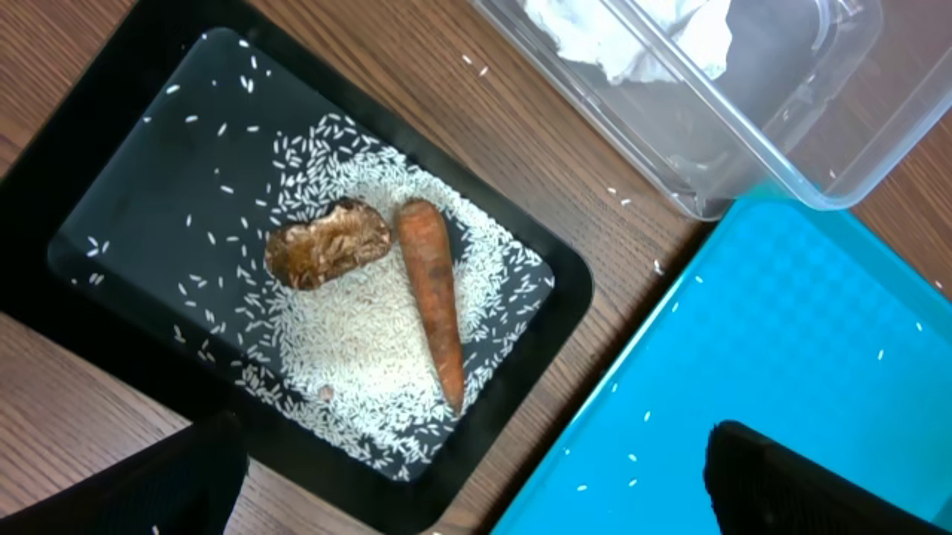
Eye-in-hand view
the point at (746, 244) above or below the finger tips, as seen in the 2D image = above
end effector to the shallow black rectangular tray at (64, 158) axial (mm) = 165
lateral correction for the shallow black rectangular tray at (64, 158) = left
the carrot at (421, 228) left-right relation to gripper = left
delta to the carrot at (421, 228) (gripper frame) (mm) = 30 left, then 23 down, then 173 forward
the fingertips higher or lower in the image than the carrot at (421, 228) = lower
